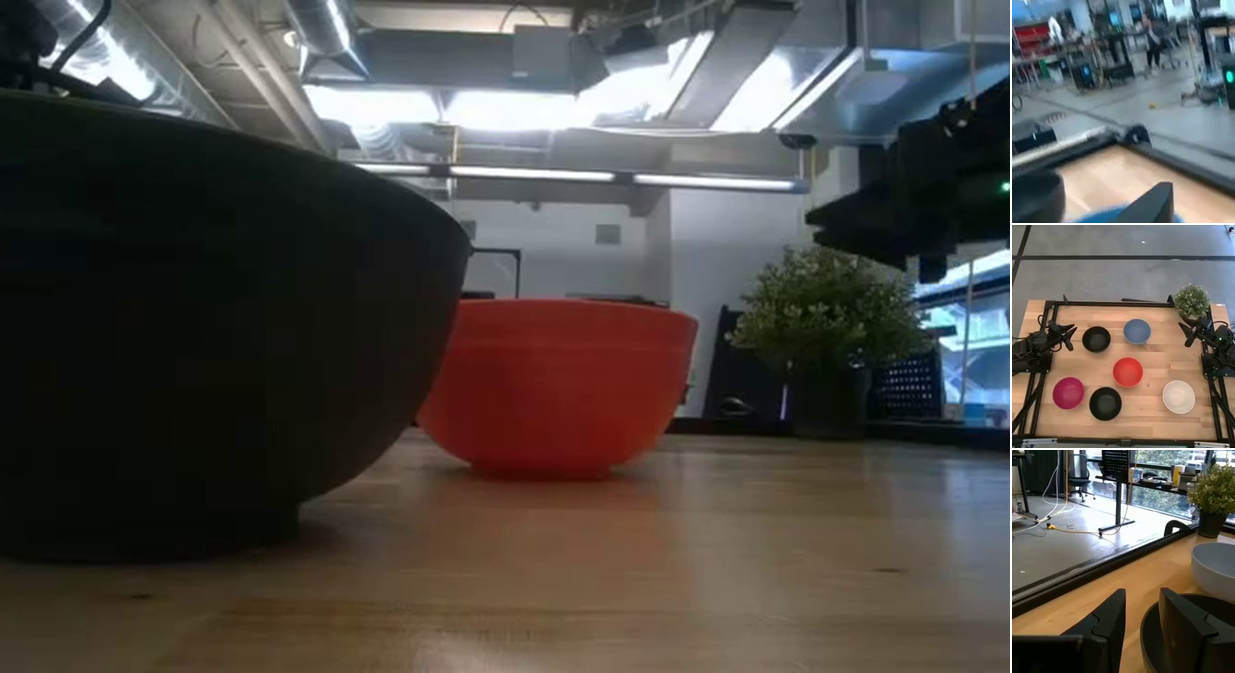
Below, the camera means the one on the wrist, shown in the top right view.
Prompt: Camera distance of point column 1050, row 38? Measure in feet.
Response: That's 19.9 feet.

Prompt: Can you tell how far point column 1146, row 186 is from the camera? Measure in feet.
Response: 1.9 feet.

Prompt: Please compute the straight-line distance between point column 1216, row 162 and point column 1022, row 111. Measure in feet.
Response: I'd say 13.2 feet.

Prompt: From point column 1053, row 64, how far is point column 1141, row 77? Measure in feet.
Response: Approximately 5.1 feet.

Prompt: What's the distance from my viewpoint to point column 1141, row 77? Measure in feet.
Response: 22.1 feet.

Prompt: Can you tell if point column 1082, row 210 is closer to the camera than point column 1053, row 64?
Response: yes

Prompt: So how far away from us is point column 1022, row 111 in this picture? Measure in feet.
Response: Roughly 19.7 feet from the viewpoint.

